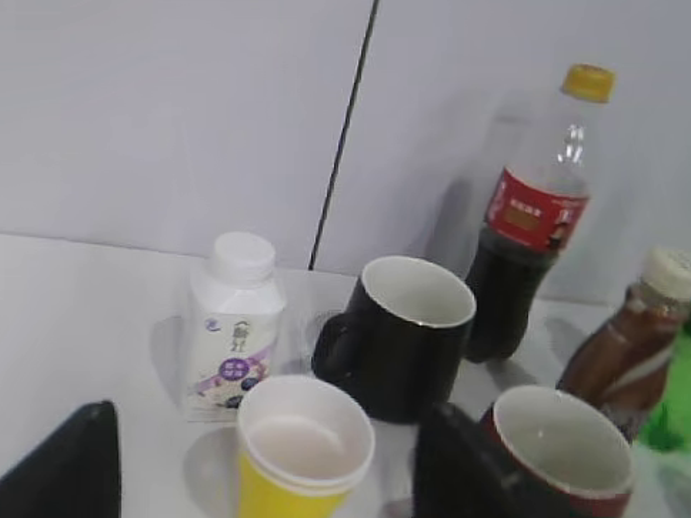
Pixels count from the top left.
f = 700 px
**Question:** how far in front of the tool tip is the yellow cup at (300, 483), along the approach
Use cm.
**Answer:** 17.4 cm

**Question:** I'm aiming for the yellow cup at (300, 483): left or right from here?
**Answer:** right

